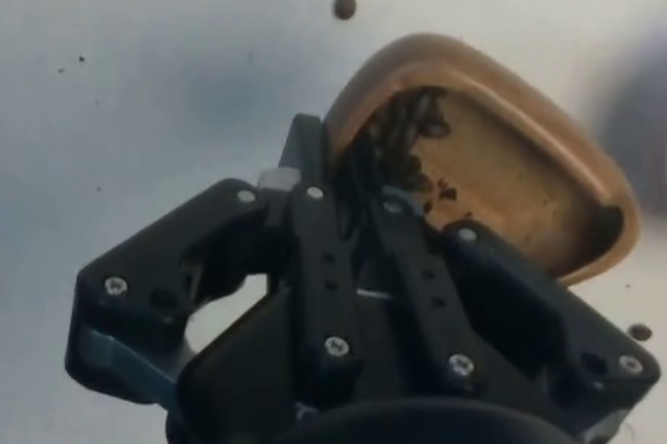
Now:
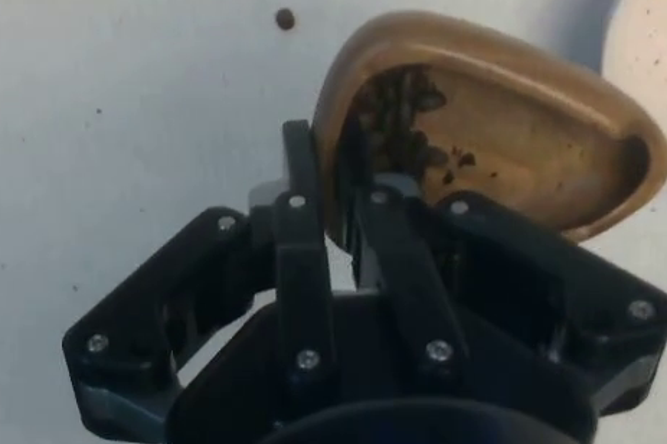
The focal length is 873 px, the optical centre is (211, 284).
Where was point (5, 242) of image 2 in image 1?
out of view
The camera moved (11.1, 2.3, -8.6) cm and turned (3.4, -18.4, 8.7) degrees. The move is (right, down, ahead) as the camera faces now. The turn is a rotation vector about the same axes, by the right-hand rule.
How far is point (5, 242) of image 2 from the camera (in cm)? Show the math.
In image 1: out of view, so can't triangulate
Depth: about 50.5 cm
